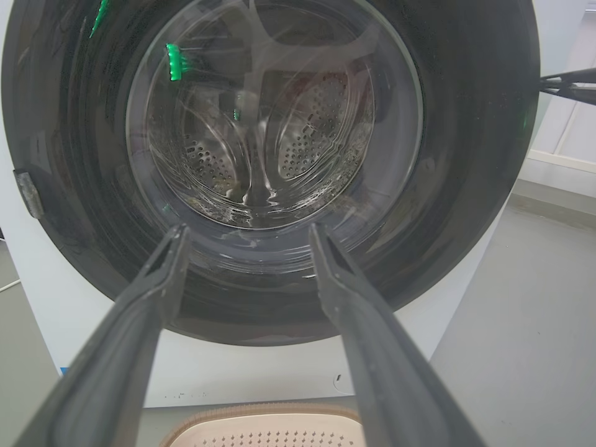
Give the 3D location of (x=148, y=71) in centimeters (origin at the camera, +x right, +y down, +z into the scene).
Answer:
(-14.3, -14.6, 27.0)

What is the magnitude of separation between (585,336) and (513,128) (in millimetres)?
836

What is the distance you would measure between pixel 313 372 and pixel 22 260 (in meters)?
0.454

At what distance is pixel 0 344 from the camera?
1.884ft

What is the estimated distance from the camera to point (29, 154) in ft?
0.782

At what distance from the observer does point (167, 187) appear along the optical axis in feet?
1.128

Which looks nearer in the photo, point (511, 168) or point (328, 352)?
point (511, 168)

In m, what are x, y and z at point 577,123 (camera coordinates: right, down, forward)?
(1.287, -0.461, 1.503)

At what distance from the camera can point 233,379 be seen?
48.9 cm

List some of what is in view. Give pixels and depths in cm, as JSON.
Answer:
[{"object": "washing machine door", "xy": [66, 156], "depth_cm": 25.3}]

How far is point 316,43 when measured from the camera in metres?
0.305

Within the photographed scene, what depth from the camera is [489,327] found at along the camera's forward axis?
32.89 inches

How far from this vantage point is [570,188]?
1604 mm

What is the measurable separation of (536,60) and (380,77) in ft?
0.433

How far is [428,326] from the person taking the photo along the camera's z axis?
0.513 m

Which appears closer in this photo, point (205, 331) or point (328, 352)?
point (205, 331)

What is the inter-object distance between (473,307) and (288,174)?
0.755 m
